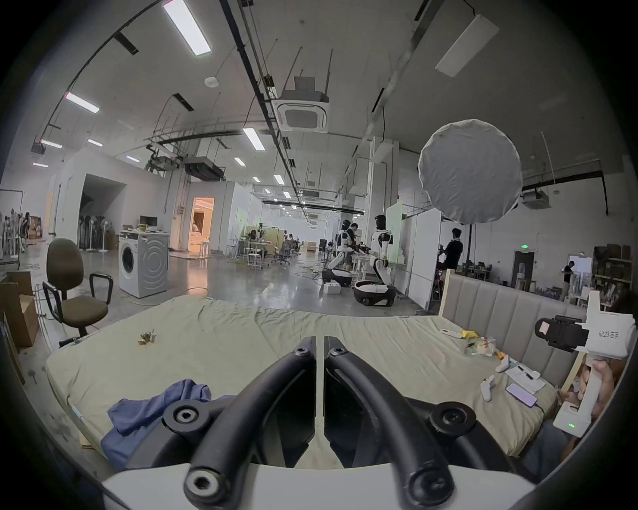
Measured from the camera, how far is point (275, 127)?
4.343 m

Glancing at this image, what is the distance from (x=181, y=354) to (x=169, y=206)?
7.797 meters

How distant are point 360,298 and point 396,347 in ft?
7.761

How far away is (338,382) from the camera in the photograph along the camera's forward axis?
7.4 cm

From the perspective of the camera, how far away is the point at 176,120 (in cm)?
461.0

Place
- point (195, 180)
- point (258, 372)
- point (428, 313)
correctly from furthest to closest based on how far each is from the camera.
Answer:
point (195, 180)
point (428, 313)
point (258, 372)

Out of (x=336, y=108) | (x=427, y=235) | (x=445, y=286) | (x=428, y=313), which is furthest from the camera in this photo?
(x=336, y=108)

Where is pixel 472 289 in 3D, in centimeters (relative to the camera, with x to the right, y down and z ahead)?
(102.2, 22.6, 98.5)

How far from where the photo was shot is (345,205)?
25.935 ft

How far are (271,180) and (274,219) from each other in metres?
1.902

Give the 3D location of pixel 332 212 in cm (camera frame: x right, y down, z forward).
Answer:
(55.4, -185.1, 786.4)

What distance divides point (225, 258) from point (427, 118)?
317.94 inches

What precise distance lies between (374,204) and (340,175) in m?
3.061

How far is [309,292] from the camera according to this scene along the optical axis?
372.2 cm

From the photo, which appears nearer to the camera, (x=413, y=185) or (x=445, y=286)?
(x=445, y=286)

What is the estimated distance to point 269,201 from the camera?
7726 mm

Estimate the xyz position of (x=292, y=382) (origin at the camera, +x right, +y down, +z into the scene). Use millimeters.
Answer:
(-12, 55, 70)

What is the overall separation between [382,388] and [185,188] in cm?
876.3

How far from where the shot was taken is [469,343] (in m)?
0.778

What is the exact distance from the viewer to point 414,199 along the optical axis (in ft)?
21.843

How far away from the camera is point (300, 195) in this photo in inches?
315.31

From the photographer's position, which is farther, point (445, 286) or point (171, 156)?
point (171, 156)

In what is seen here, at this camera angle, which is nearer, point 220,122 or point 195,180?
point 220,122
